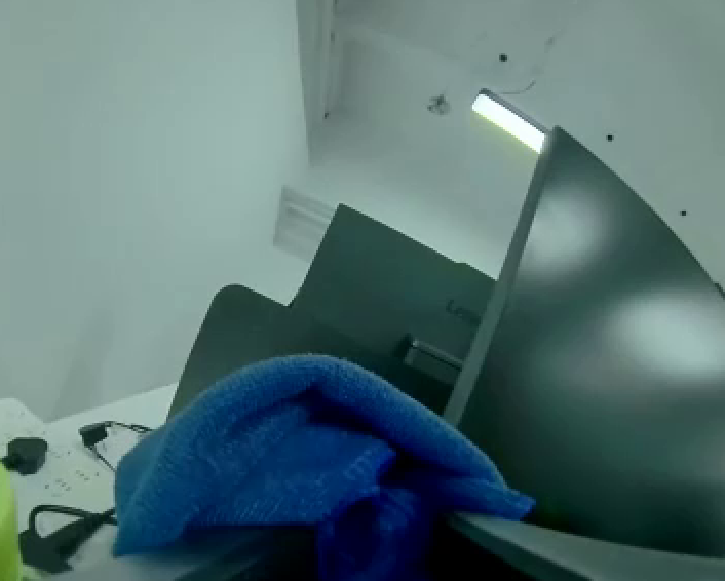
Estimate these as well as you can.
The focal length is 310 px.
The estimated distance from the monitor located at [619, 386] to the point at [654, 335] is 54 millimetres.
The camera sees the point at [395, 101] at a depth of 2929 millimetres.
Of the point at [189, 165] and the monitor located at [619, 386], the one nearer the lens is the monitor located at [619, 386].
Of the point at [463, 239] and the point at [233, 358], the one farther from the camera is the point at [463, 239].
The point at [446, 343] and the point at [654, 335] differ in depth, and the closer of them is the point at [654, 335].
